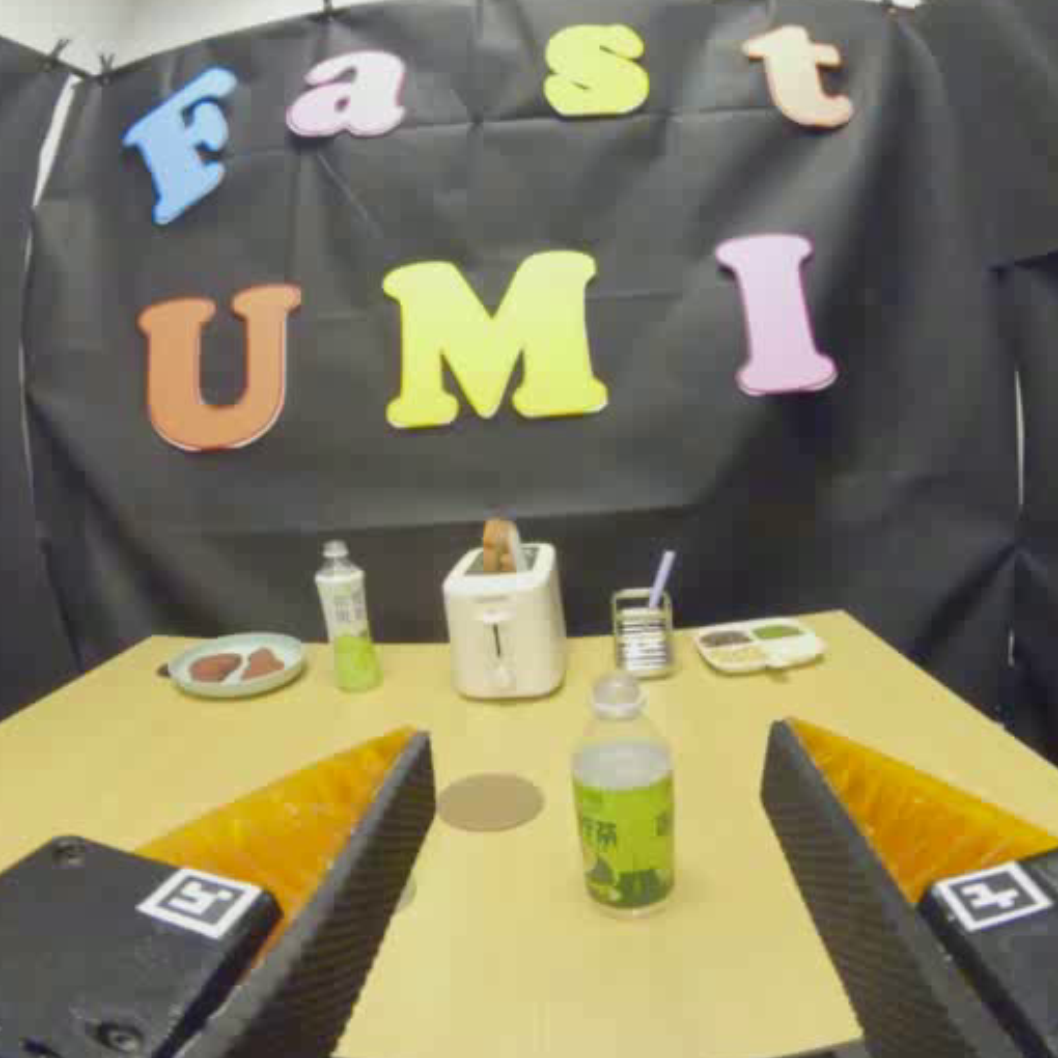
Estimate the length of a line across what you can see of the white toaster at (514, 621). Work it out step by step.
True size ≈ 13.1 cm
Edge pixels: (449, 631), (562, 615)
Apparent size = √((562 − 449)² + (631 − 615)²) = 114 px
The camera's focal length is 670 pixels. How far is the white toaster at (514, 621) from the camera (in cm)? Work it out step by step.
Depth = focal length × true size / apparent size = 670 × 13.1 / 114 = 77.0 cm
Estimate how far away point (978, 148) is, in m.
0.963
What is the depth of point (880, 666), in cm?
71.1
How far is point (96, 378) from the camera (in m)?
0.950
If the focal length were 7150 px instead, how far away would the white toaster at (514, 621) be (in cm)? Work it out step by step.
Depth = focal length × true size / apparent size = 7150 × 13.1 / 114 = 821.6 cm
